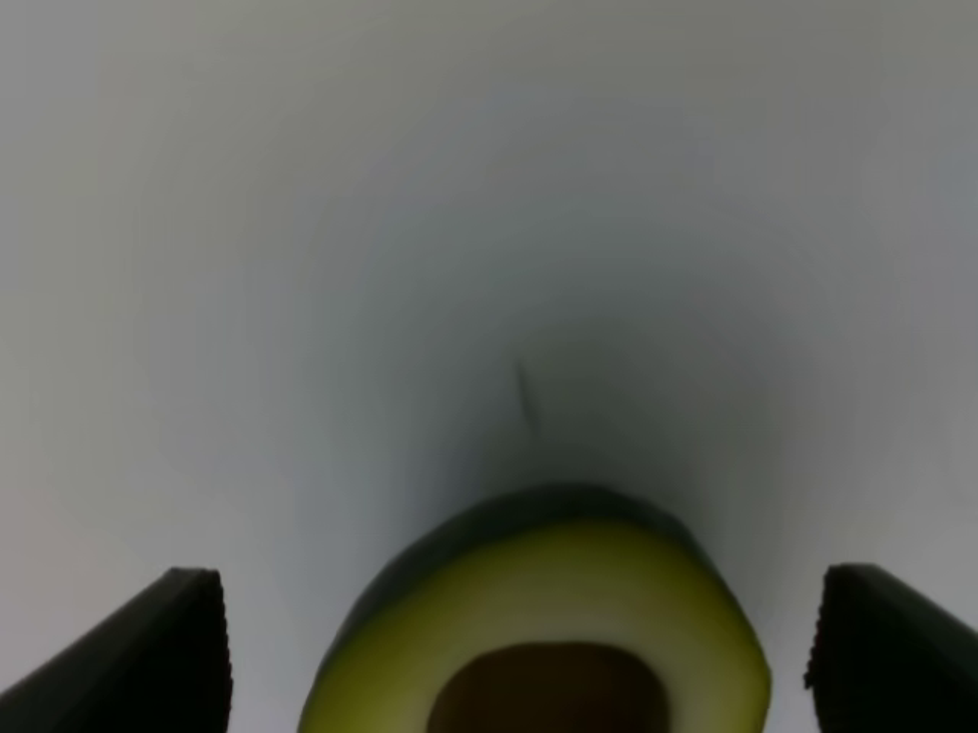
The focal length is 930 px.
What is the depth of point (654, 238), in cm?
15.1
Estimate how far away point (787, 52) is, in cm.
14.2
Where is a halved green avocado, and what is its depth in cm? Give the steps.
Location: (566, 610)
Opposite edges: (352, 610), (740, 610)
Apparent size = 740 - 352 = 388 px
True size ≈ 5.5 cm
Distance = focal length · true size / apparent size = 930 · 5.5 / 388 = 13.2 cm
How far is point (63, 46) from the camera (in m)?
0.16
